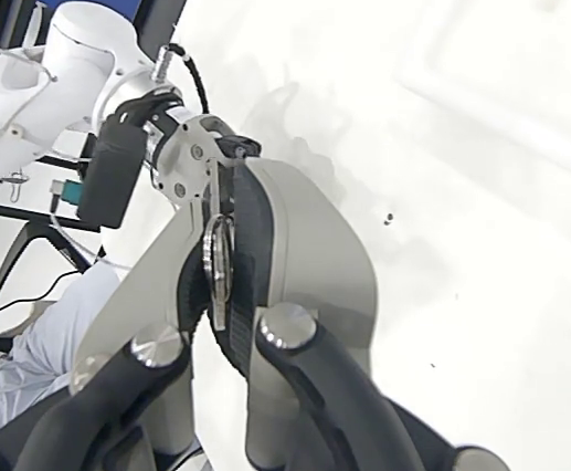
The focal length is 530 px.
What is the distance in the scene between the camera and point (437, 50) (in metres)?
0.340

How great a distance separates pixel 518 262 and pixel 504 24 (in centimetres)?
14.1

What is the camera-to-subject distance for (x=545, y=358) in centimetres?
30.9

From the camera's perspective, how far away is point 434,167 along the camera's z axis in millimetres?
378

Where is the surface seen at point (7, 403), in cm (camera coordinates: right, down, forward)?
(-47.4, 28.4, 87.4)

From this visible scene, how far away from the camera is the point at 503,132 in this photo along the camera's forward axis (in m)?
0.297

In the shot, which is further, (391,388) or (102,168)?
(391,388)

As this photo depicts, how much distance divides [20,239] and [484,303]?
0.973 m

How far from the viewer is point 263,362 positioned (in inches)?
3.39

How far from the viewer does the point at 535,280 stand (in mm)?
319

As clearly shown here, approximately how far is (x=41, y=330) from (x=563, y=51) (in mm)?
930

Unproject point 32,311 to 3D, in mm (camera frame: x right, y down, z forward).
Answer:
(-549, 163, 1110)

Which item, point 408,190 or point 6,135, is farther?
point 6,135

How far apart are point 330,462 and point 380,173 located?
35.0 centimetres

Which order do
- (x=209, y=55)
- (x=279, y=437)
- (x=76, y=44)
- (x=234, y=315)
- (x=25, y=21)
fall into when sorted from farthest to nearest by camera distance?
(x=25, y=21)
(x=209, y=55)
(x=76, y=44)
(x=234, y=315)
(x=279, y=437)

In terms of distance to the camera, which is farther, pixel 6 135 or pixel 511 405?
pixel 6 135

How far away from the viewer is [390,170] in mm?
406

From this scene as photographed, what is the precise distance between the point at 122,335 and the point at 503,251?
0.953ft

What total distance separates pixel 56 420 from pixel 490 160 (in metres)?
0.327

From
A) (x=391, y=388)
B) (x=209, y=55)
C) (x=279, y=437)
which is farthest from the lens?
(x=209, y=55)

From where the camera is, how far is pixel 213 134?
395mm

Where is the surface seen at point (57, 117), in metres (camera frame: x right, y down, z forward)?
(-0.200, -0.102, 0.440)

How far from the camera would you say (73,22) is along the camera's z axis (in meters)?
0.416
